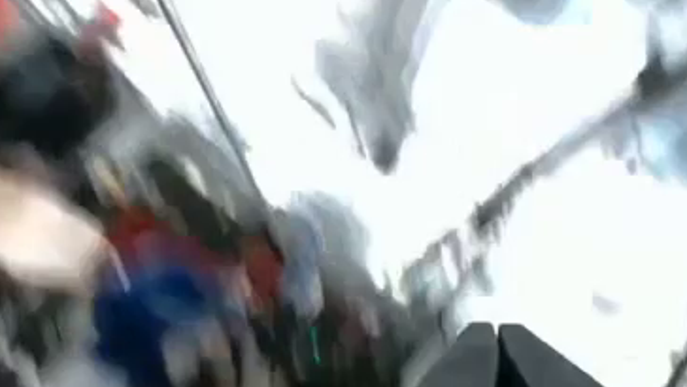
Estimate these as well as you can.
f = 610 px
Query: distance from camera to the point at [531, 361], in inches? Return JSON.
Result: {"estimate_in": 3.2}
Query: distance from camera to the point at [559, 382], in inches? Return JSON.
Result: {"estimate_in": 3.0}
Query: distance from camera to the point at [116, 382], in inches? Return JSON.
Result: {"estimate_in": 12.0}
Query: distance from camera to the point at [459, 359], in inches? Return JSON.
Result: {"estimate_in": 3.3}
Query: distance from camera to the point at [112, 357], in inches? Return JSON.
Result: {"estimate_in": 11.9}
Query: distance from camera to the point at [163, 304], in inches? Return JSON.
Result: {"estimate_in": 11.9}
